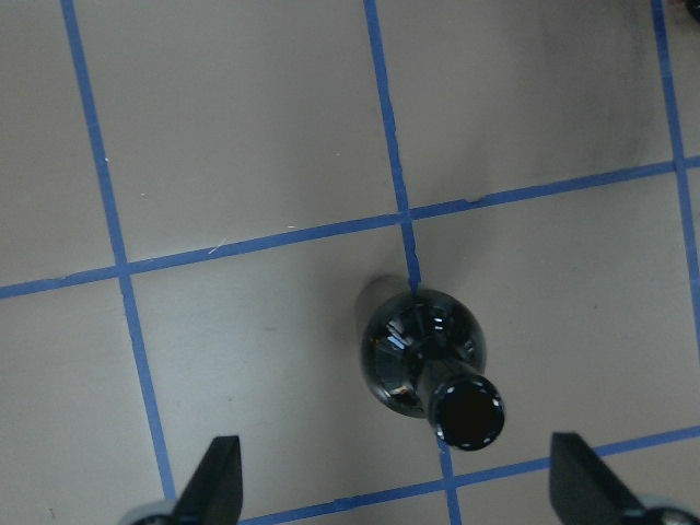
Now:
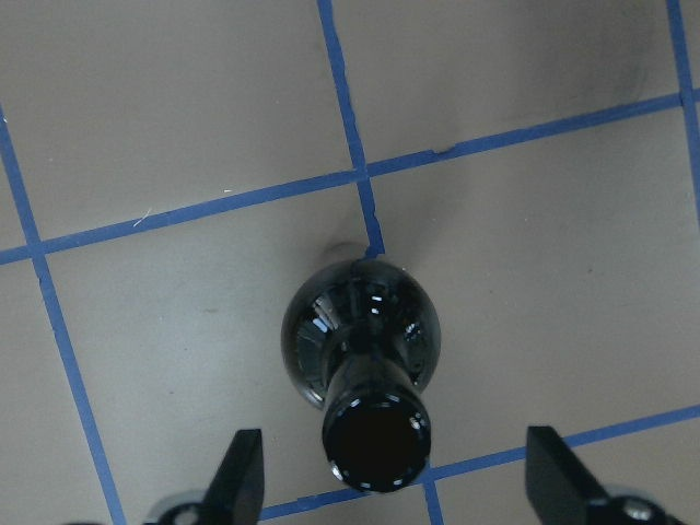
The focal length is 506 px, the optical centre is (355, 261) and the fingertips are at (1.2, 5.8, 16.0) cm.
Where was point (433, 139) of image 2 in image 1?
[466, 190]
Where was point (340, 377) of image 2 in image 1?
[429, 375]
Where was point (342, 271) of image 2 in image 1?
[407, 298]
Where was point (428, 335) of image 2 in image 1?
[478, 349]
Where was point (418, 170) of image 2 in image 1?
[453, 215]
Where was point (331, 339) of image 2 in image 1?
[409, 350]
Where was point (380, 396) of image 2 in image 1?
[468, 383]
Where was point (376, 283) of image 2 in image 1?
[436, 308]
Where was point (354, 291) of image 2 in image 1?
[420, 314]
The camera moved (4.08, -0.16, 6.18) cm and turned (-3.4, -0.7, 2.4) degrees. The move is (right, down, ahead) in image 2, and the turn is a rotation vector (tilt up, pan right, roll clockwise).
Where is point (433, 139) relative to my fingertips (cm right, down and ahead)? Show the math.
Match in image 1: (466, 190)
Lens distortion: small
Corrected for the turn = (466, 190) rotated by (3.4, 0.7, -2.4) degrees = (470, 154)
Disparity in x = 470 − 433 = 37 px
Pixels from centre = 470 − 355 = 115 px
Depth = (focal length × move right − pixels from centre × move ahead) ÷ disparity = (506 × 4.08 − 115 × 6.18) ÷ 37 = (2064.48 − 710.7) ÷ 37 = 1353.78 ÷ 37 = 36.6 cm
Right of the camera = (x − centre x) × depth ÷ focal length = (433 − 355) × 36.6 ÷ 506 = 5.6 cm
Down from the camera = (y − centre y) × depth ÷ focal length = (139 − 261) × 36.6 ÷ 506 = -8.8 cm
From the fingertips = (right, down, depth) − fingertips = (5.6, -8.8, 36.6) − (1.2, 5.8, 16.0) = (4.4, -14.6, 20.6) cm
Between the fingers? no
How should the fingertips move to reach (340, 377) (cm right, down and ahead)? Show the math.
Match in image 1: (429, 375)
Lens distortion: small
Corrected for the turn = (429, 375) rotated by (3.4, 0.7, -2.4) degrees = (438, 341)
Disparity in x = 438 − 340 = 98 px
Pixels from centre = 438 − 355 = 83 px
Depth = (focal length × move right − pixels from centre × move ahead) ÷ disparity = (506 × 4.08 − 83 × 6.18) ÷ 98 = (2064.48 − 512.94) ÷ 98 = 1551.54 ÷ 98 = 15.8 cm
Right of the camera = (x − centre x) × depth ÷ focal length = (340 − 355) × 15.8 ÷ 506 = -0.5 cm
Down from the camera = (y − centre y) × depth ÷ focal length = (377 − 261) × 15.8 ÷ 506 = 3.6 cm
From the fingertips = (right, down, depth) − fingertips = (-0.5, 3.6, 15.8) − (1.2, 5.8, 16.0) = (-1.7, -2.2, -0.2) cm
Between the fingers? no
